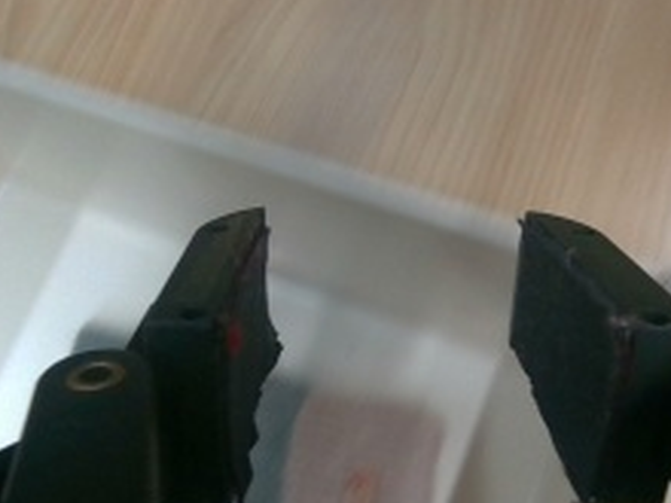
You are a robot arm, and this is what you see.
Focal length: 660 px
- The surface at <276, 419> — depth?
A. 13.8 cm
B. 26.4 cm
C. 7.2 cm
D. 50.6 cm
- B
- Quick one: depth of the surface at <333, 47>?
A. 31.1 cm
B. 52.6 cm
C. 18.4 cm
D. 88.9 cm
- A
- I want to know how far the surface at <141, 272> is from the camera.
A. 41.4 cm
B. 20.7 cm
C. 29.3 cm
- C
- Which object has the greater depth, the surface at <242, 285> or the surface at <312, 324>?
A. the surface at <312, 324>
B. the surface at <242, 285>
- A
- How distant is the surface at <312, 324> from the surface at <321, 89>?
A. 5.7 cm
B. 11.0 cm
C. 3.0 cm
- B
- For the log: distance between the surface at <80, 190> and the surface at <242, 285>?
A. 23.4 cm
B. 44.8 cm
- A
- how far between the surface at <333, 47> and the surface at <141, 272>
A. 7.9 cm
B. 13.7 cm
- B
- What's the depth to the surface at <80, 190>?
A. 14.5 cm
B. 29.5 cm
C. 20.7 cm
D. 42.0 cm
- B
